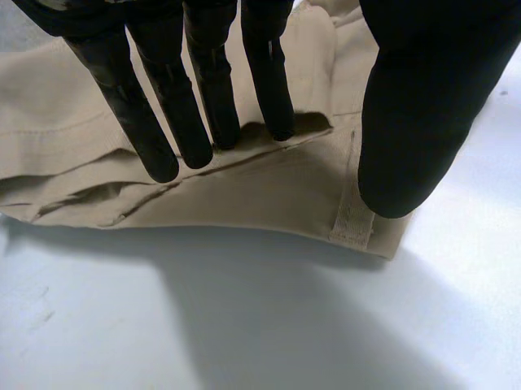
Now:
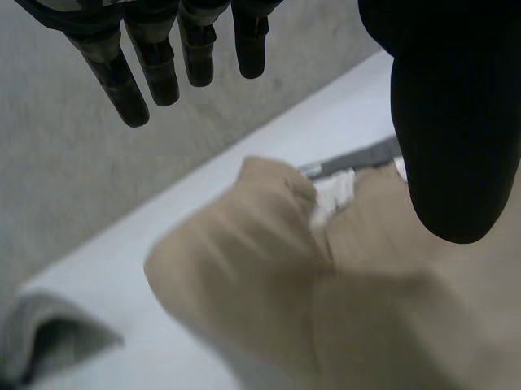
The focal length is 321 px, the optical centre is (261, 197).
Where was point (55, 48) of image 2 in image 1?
out of view
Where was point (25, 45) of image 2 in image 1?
out of view
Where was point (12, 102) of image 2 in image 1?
out of view
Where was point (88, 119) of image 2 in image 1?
out of view
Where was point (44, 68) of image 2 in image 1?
out of view
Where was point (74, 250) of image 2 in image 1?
out of view
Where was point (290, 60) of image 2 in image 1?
out of view
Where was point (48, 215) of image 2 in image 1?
out of view
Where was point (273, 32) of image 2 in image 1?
out of view
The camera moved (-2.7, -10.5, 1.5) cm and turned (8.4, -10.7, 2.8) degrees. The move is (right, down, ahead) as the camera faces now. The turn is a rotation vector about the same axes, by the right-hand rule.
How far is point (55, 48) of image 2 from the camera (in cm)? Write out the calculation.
In image 1: out of view, so can't triangulate
Depth by eye ≈ 56.7 cm
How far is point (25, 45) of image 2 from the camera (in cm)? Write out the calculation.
In image 1: out of view, so can't triangulate
Depth by eye ≈ 54.9 cm
